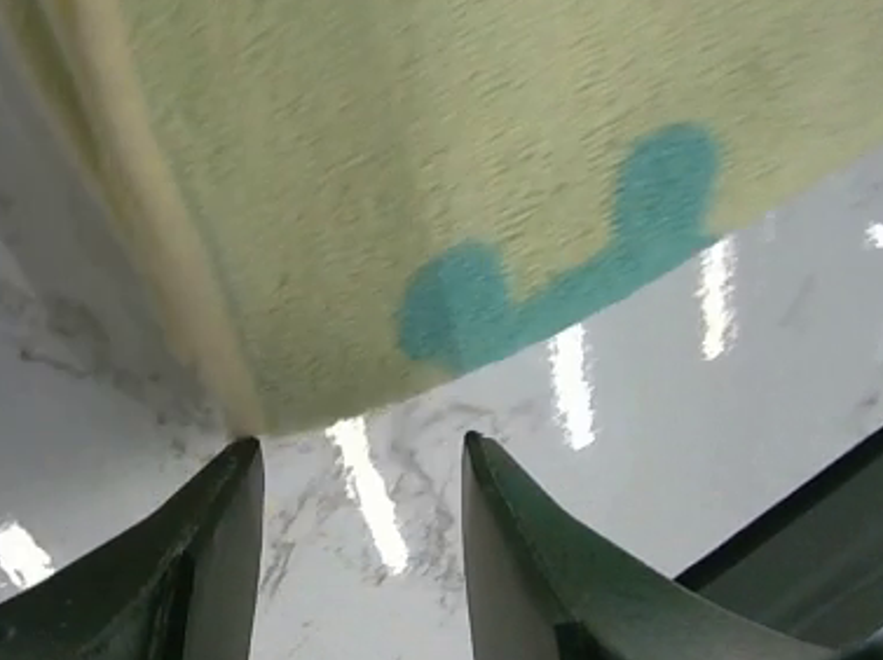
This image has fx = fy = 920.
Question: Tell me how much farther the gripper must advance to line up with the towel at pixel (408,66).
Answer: Roughly 0.029 m.

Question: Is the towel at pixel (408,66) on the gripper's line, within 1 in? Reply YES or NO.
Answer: NO.

